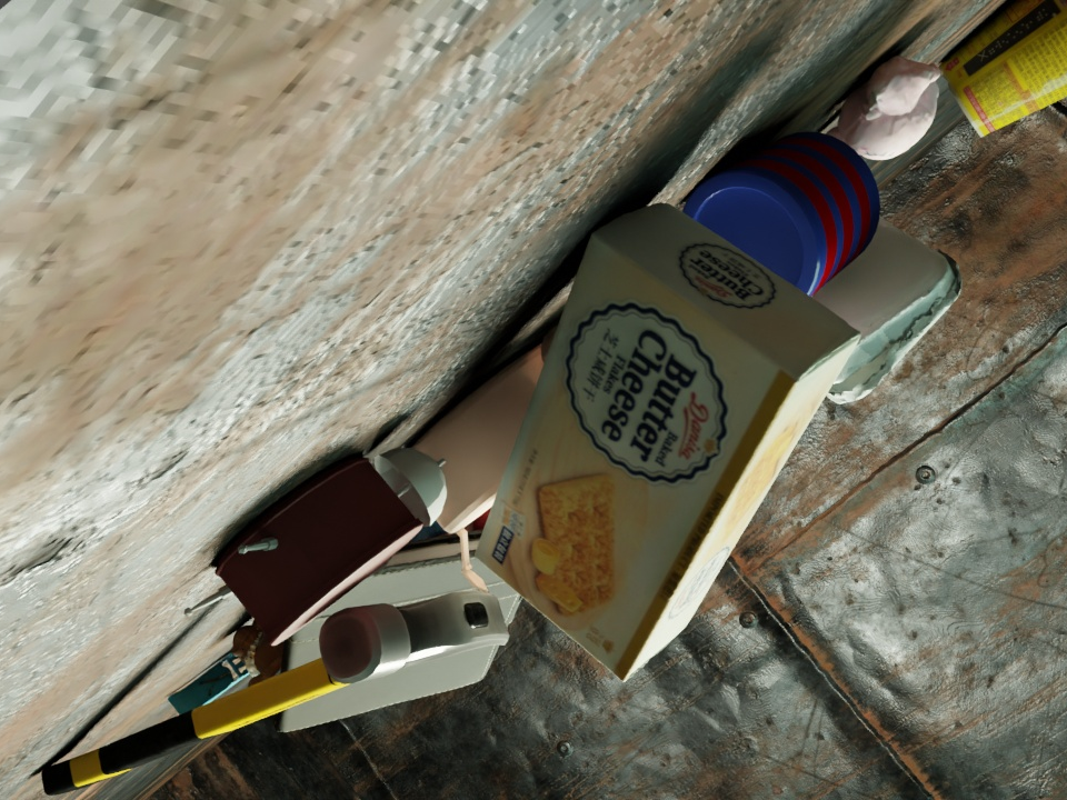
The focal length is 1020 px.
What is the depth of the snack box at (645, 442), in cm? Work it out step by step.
Edges: (747, 255), (533, 608)
Physical span ≈ 18.8 cm
Span in pixels = √((747 − 533)² + (608 − 255)²) = 413 px
Depth = focal length × physical span / span in pixels = 1020 × 18.8 / 413 = 46.4 cm
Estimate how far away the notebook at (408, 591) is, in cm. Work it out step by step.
Edges: (287, 660), (520, 597)
Physical span ≈ 16.6 cm
Span in pixels = √((520 − 287)² + (660 − 597)²) = 241 px
Depth = focal length × physical span / span in pixels = 1020 × 16.6 / 241 = 70.3 cm
